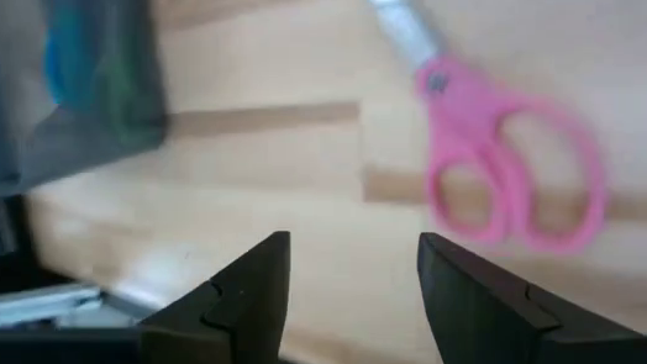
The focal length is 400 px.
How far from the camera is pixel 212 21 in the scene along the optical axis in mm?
203

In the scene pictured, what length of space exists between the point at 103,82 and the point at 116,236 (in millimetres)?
125

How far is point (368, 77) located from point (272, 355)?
11.6cm

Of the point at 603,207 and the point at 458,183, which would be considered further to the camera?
the point at 458,183

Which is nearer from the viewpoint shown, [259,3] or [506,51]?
[506,51]

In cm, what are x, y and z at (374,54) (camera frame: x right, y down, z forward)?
(2.0, -5.1, 16.0)

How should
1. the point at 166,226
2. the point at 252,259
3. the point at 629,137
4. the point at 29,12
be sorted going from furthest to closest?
the point at 29,12
the point at 166,226
the point at 629,137
the point at 252,259

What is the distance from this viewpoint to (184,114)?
0.233 meters

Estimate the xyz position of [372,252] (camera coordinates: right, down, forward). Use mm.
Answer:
(22, 32, 183)

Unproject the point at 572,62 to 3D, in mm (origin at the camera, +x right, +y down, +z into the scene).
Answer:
(77, -37, 125)

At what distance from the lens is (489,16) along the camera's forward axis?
13.5cm

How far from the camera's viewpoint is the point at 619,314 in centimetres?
13.5

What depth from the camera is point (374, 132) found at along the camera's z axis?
16.8cm

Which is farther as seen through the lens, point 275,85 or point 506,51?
point 275,85

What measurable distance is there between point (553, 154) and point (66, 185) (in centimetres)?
36.5

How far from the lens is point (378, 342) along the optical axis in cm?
19.5

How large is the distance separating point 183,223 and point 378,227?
0.142 meters

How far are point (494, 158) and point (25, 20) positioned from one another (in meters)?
0.350

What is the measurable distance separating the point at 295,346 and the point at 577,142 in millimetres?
175

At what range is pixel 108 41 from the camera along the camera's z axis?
237 millimetres

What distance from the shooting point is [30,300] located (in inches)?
14.06

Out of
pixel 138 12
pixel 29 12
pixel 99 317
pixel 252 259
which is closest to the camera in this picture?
pixel 252 259

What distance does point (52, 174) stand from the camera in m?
0.208
